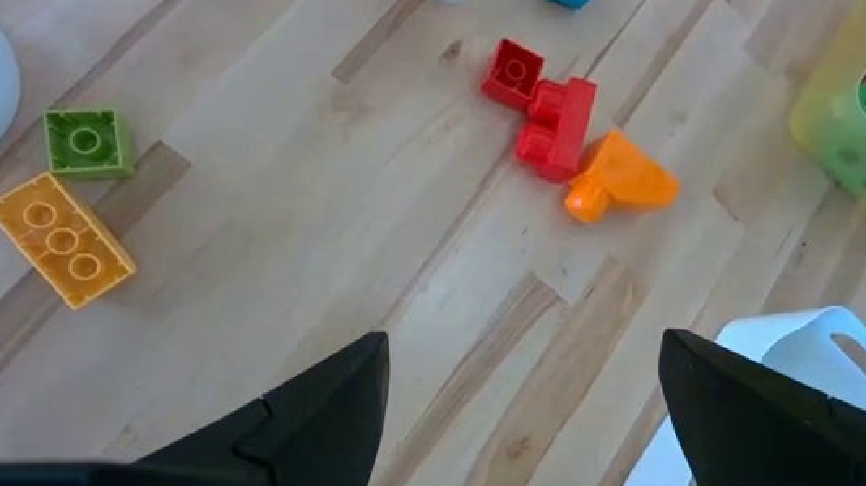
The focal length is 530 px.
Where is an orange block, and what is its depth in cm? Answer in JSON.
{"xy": [64, 240], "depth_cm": 26.1}
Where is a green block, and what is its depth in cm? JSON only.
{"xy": [85, 133], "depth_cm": 26.8}
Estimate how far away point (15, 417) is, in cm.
26.6
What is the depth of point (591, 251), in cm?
37.1
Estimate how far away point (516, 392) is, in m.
0.347
